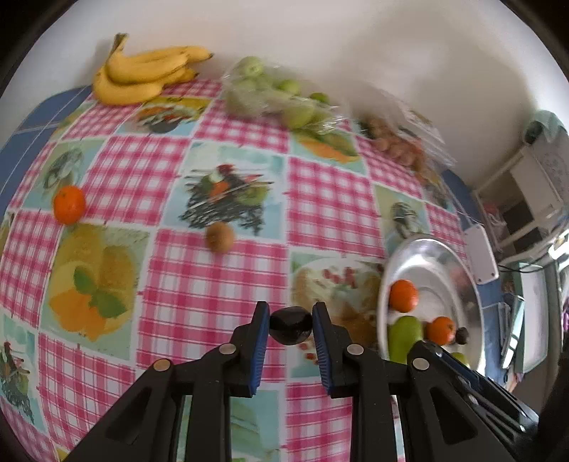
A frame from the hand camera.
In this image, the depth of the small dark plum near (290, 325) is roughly 0.12m.
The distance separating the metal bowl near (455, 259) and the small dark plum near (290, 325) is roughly 0.27m.
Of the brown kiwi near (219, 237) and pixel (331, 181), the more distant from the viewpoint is pixel (331, 181).
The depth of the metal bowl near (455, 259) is 0.25m.
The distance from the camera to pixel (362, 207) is 0.26m.
